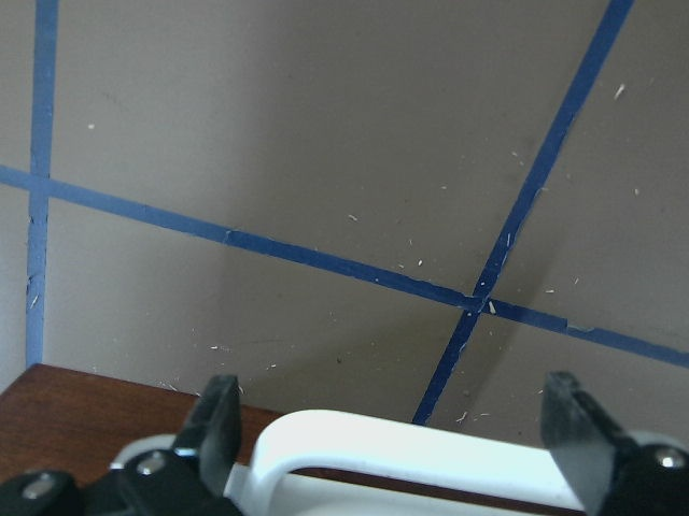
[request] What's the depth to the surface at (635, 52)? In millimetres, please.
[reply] Roughly 224 mm
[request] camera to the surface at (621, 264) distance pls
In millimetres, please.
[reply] Roughly 267 mm
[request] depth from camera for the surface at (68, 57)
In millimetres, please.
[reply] Roughly 229 mm
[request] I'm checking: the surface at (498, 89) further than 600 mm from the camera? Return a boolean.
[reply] False
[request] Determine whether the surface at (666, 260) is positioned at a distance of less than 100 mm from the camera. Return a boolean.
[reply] False
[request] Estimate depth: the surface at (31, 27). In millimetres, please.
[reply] Roughly 224 mm
